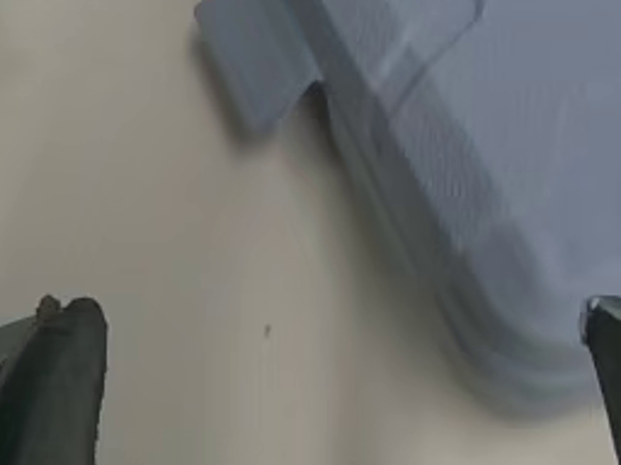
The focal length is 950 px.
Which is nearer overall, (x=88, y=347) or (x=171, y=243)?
(x=88, y=347)

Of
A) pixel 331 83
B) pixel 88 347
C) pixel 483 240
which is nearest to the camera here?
pixel 88 347

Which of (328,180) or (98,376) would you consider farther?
(328,180)

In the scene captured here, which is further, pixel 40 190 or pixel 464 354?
pixel 40 190

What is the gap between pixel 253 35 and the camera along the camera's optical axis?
0.677ft

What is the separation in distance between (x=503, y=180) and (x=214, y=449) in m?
0.07

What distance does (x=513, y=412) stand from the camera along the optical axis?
178mm

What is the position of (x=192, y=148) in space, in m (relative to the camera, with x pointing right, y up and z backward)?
(-0.027, 0.018, -0.210)

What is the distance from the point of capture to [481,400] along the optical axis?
0.593 ft

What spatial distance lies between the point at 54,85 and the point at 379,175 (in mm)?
90

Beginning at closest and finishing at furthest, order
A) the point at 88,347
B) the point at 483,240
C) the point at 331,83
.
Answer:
the point at 88,347, the point at 483,240, the point at 331,83

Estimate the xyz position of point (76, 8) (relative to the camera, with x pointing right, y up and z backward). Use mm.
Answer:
(-59, 56, -237)

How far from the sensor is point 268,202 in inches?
7.90

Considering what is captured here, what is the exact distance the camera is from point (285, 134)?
208mm

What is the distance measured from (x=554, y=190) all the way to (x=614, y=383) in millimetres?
66

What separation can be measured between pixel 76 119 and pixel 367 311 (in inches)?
3.34

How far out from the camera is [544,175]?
15.8 centimetres

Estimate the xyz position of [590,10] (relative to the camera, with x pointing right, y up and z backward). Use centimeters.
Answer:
(5.1, 4.1, -17.5)

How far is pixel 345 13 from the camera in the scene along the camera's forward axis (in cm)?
18.3

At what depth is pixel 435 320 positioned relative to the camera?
0.18m

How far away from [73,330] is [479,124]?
96 mm

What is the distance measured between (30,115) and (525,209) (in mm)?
125

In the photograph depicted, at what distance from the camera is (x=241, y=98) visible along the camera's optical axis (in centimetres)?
20.4
